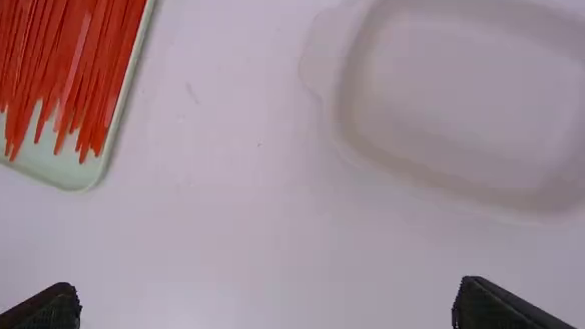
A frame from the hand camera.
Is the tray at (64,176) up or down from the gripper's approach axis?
down
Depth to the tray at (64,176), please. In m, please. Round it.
0.35
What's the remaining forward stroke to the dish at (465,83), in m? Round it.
0.21
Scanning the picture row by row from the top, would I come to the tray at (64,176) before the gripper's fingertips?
yes
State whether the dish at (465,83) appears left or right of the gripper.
right
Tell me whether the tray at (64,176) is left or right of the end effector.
left
